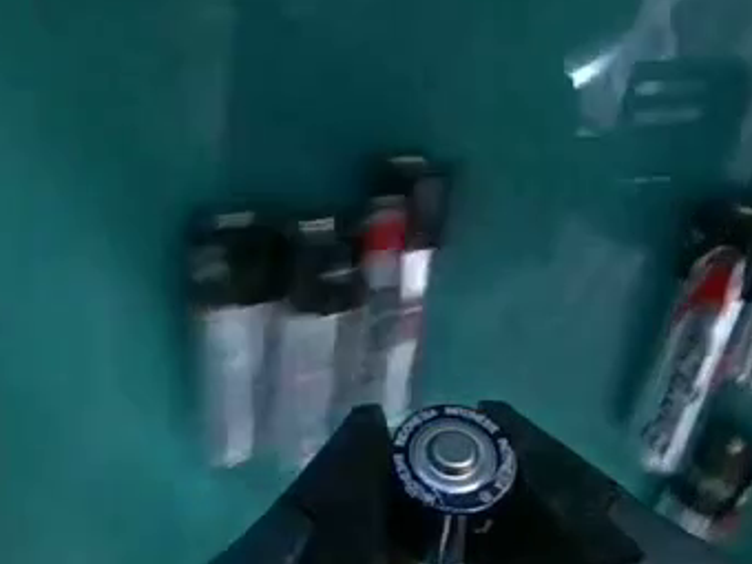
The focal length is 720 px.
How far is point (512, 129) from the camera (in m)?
0.12
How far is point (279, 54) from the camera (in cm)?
11.5
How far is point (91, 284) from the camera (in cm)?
13.7
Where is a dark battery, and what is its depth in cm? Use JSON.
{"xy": [708, 496], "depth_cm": 14.3}
